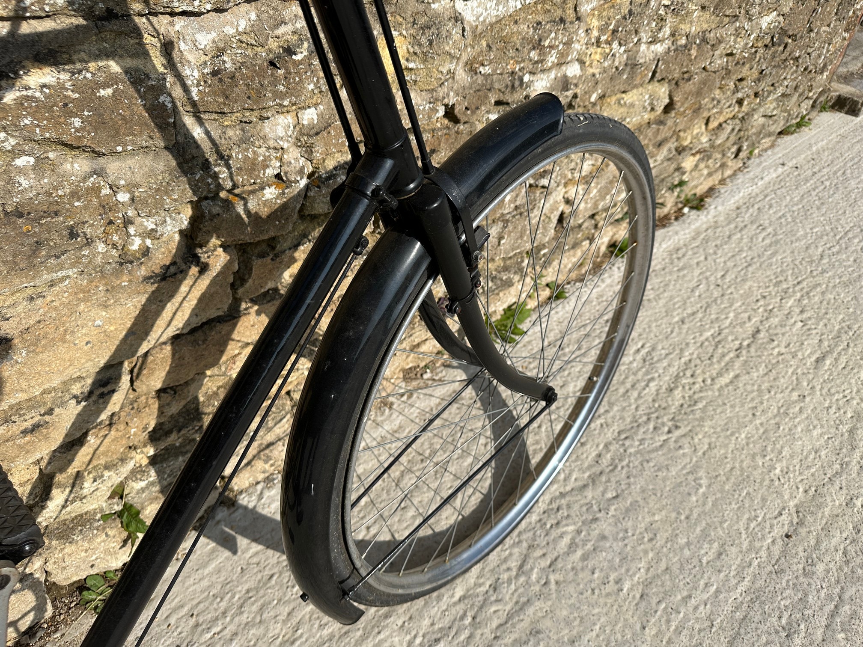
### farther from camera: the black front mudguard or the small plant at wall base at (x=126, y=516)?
The small plant at wall base

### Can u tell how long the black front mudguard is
63.7 centimetres

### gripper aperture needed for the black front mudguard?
6.3 centimetres

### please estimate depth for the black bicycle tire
78.5 centimetres

